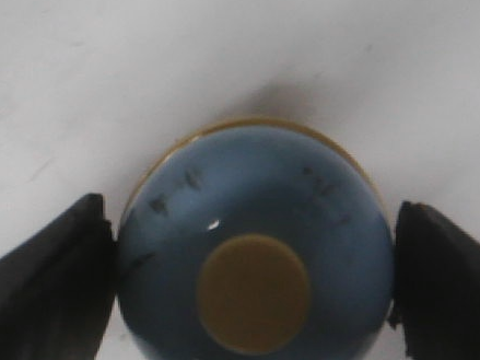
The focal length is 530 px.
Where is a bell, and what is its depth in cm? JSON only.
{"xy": [255, 260], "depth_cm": 9.4}
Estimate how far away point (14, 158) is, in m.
0.170
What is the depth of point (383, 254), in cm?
10.7
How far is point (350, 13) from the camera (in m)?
0.175
